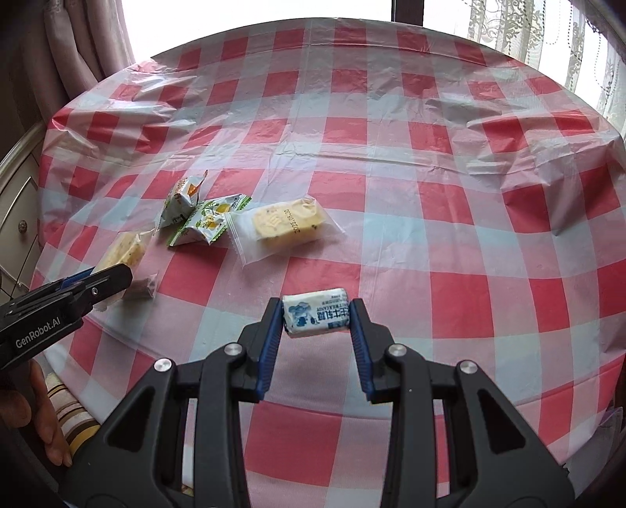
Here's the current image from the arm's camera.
What is the maximum extent of the biscuit bag at (261, 231)? I need it in cm. Roughly is fine.

Around 8 cm

